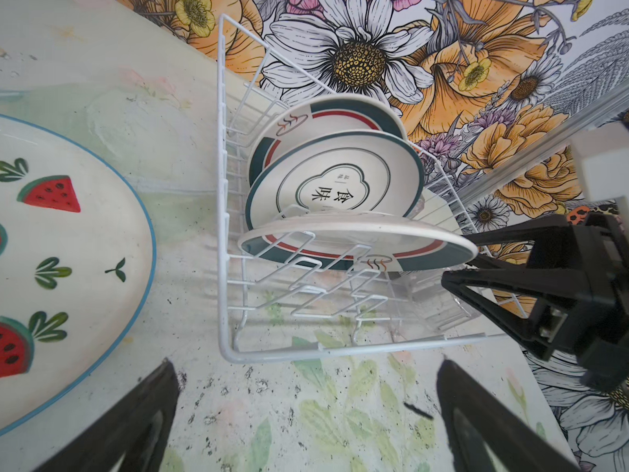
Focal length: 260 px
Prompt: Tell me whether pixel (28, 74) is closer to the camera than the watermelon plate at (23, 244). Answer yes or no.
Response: No.

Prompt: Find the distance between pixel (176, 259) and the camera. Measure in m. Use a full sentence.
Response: The estimated depth of pixel (176, 259) from the camera is 0.241m.

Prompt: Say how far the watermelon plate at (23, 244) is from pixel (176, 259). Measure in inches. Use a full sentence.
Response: Going straight from the watermelon plate at (23, 244) to pixel (176, 259) covers 3.8in.

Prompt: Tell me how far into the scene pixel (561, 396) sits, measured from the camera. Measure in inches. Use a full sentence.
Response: Pixel (561, 396) has a depth from the camera of 24.3in.

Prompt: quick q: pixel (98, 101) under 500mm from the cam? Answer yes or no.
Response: Yes.

